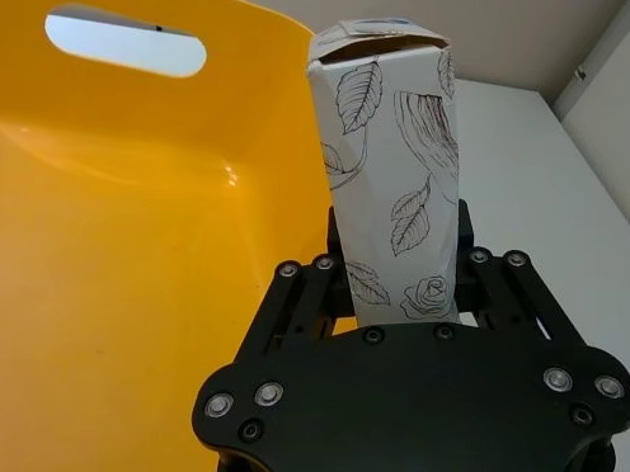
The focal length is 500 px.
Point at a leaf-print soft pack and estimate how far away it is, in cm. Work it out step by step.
Position in the image: (388, 168)
Endpoints: (328, 175), (459, 167)
Size in pixels = sqrt((459 - 328)^2 + (175 - 167)^2) = 131 px
Actual size: about 3.3 cm
Depth = focal length * actual size / size in pixels = 500 * 3.3 / 131 = 12.6 cm
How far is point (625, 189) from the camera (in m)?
0.513
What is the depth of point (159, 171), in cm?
30.6
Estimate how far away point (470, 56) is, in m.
0.560
